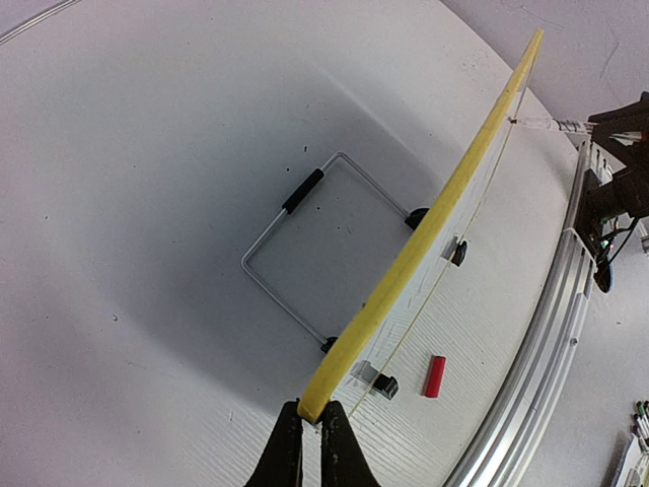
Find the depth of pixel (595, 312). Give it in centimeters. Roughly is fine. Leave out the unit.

43

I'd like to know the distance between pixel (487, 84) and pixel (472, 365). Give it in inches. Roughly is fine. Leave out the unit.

18

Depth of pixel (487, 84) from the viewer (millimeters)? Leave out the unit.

507

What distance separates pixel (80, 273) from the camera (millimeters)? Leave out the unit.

231

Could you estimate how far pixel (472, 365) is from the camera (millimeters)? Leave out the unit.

322

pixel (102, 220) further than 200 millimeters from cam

Yes

